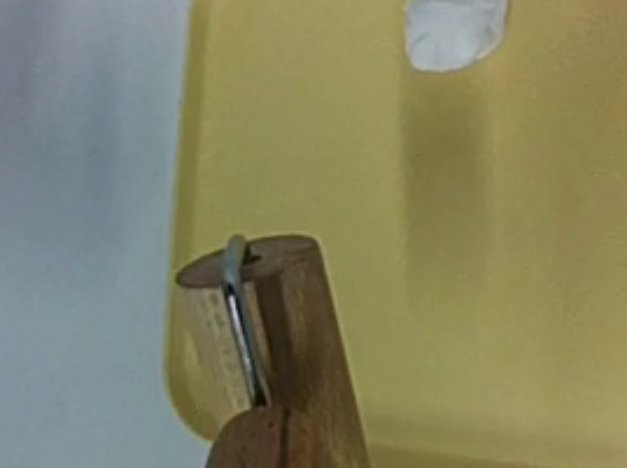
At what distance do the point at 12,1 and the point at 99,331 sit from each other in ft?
0.64

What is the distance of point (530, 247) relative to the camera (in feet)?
0.97

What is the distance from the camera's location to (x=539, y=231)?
294mm

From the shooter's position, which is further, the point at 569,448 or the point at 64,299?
the point at 64,299

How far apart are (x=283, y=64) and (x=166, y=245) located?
0.318 feet

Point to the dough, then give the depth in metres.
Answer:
(455, 15), 0.290 metres

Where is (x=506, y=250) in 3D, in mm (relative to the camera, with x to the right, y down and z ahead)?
(73, 5, 298)

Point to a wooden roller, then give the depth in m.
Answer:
(280, 380), 0.143 m

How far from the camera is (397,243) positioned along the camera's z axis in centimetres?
31.6

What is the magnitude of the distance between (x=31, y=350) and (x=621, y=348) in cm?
28.2

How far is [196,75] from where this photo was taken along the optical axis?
0.36 m

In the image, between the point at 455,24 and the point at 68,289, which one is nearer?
the point at 455,24

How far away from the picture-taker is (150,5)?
0.38 m

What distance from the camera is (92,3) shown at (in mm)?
394

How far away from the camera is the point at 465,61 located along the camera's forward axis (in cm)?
29.8

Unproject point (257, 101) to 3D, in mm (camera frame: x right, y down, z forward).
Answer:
(-24, -58, 347)

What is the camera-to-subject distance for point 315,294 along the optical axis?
0.502 feet

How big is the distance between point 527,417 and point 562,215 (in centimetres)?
7.7

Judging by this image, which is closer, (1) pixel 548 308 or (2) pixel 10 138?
(1) pixel 548 308
